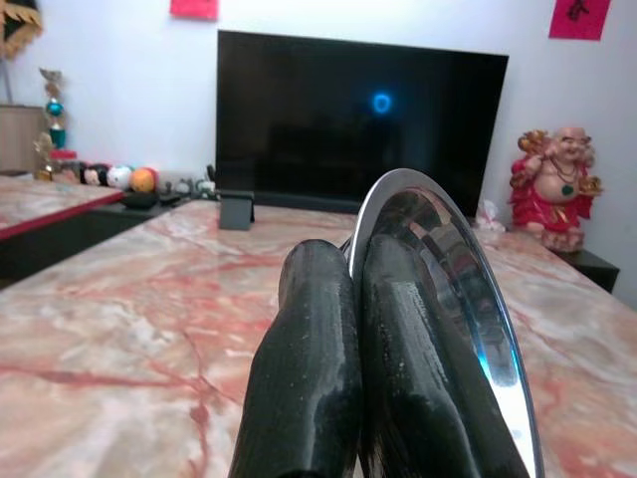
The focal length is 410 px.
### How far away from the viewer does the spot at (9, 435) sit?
297 mm.

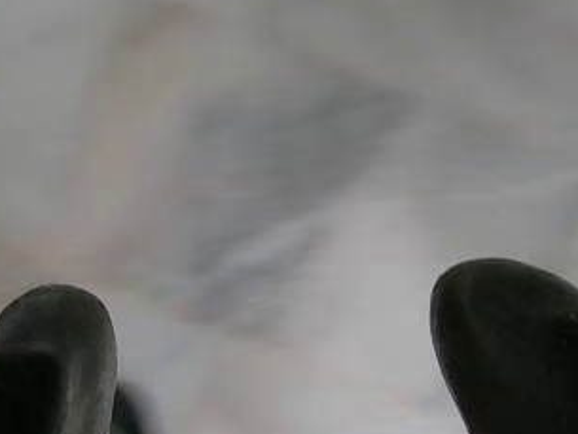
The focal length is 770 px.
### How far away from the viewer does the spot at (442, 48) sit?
797 mm.

